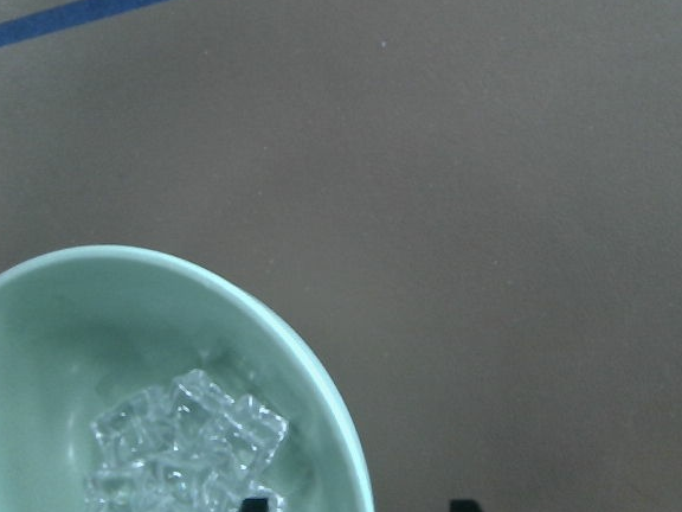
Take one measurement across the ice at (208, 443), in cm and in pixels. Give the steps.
Actual size ~ 6.3 cm
Opposite edges: (98, 443), (280, 443)
Size in pixels = 280 - 98 = 182 px
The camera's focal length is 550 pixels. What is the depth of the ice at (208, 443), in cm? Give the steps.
Distance from the camera = focal length * actual size / size in pixels = 550 * 6.3 / 182 = 19.0 cm
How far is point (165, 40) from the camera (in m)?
0.206
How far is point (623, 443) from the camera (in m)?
0.155
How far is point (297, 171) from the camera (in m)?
0.188
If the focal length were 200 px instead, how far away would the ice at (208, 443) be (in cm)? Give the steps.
Distance from the camera = focal length * actual size / size in pixels = 200 * 6.3 / 182 = 6.9 cm
